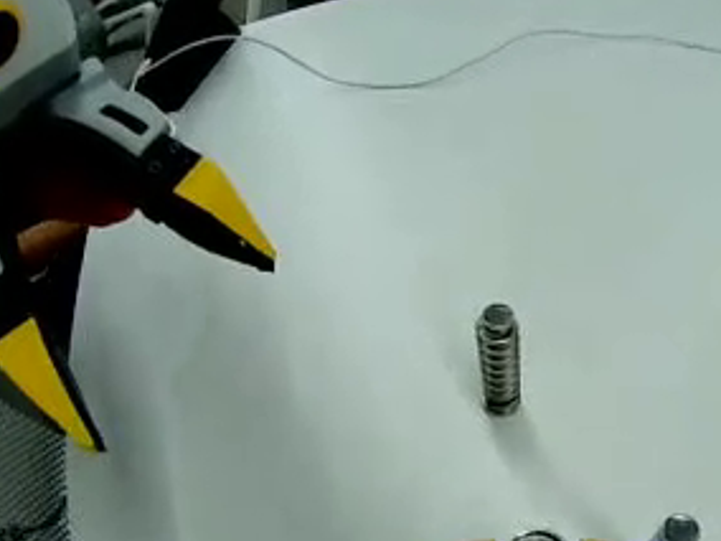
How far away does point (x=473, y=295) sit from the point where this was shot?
26.7 cm.
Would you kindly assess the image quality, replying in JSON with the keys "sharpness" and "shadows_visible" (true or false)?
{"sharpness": "slightly blurry", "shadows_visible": true}
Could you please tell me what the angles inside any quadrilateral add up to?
360 degrees
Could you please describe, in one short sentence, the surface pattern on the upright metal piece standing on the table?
It has a ribbed, coil-like pattern of rings along its length.
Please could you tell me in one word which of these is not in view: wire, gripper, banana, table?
Banana
